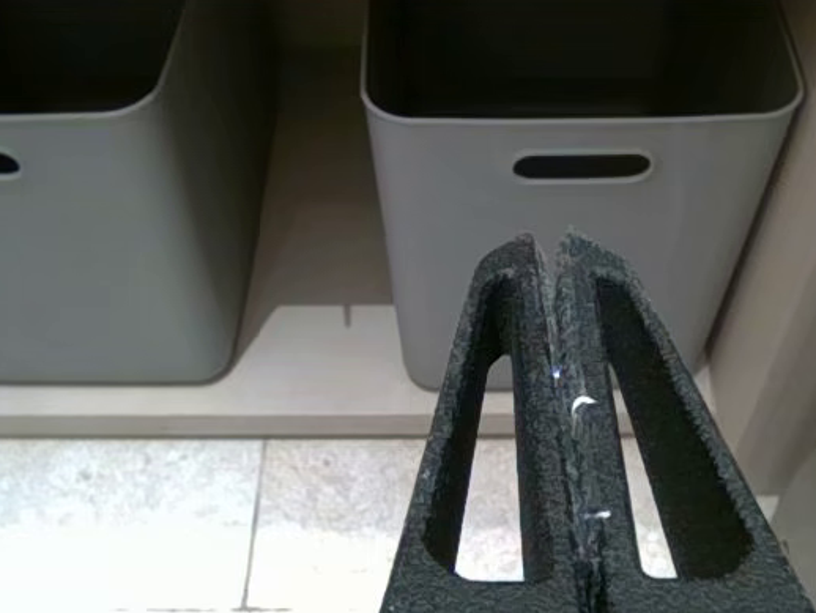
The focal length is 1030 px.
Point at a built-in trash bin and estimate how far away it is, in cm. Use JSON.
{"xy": [632, 81], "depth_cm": 86.0}
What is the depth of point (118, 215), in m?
0.644
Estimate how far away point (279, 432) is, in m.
0.832
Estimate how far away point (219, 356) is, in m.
0.804
